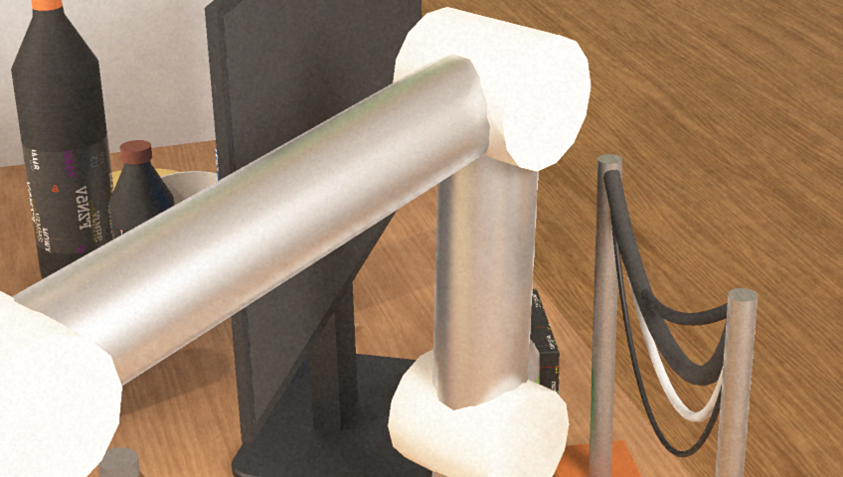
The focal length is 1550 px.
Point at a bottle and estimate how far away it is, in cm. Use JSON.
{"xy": [63, 138], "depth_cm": 157.3}
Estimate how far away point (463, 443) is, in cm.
106.9
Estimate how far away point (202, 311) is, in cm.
81.6
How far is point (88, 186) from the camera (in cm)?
160.5
